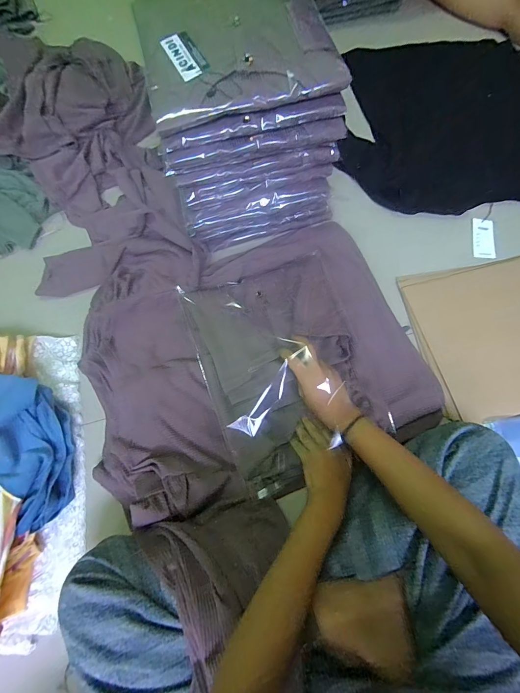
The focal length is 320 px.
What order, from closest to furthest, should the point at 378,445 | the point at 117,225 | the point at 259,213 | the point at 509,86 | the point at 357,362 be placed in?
the point at 378,445
the point at 357,362
the point at 259,213
the point at 117,225
the point at 509,86

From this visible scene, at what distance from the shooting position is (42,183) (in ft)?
2.189

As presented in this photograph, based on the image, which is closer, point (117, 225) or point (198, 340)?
point (198, 340)

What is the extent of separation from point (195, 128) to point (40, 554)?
645 millimetres

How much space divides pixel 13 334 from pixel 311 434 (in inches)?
21.22

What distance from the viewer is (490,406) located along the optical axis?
55.2 cm

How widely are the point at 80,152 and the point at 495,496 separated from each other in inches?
36.21

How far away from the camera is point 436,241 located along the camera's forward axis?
0.639 m

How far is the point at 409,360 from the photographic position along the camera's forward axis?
511 mm

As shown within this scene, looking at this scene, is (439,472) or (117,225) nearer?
(439,472)

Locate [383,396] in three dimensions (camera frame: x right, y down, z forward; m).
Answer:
(0.186, 0.075, 0.476)

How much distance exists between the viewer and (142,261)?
59.6 centimetres

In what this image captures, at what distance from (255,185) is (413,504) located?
51.9cm

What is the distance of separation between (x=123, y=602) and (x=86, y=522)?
18.6 cm

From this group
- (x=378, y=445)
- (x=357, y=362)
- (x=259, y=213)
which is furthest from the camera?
(x=259, y=213)

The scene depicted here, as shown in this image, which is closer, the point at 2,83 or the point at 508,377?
the point at 508,377

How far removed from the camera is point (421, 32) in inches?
34.08

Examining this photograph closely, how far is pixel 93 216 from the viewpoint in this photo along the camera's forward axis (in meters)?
0.682

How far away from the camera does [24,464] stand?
45.6cm

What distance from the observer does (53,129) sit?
0.652 m

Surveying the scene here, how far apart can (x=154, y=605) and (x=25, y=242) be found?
2.308 ft

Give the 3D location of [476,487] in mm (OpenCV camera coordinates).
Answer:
(254, 166, 372)

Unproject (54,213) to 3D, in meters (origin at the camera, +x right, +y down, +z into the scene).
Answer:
(-0.436, -0.282, 0.672)
